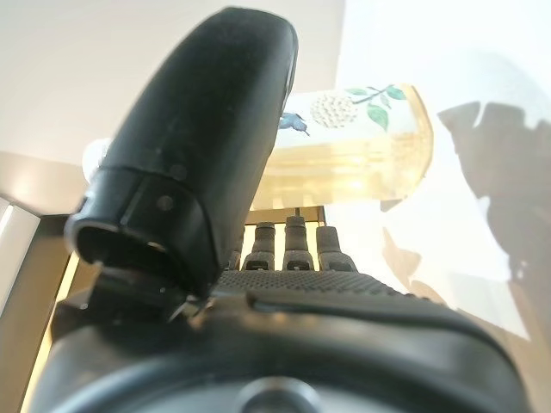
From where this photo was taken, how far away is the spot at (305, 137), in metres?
I'd estimate 0.135 m.
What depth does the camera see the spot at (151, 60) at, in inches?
It's roughly 13.2 in from the lens.
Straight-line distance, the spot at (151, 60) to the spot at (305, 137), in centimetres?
That's roughly 29.7 cm.
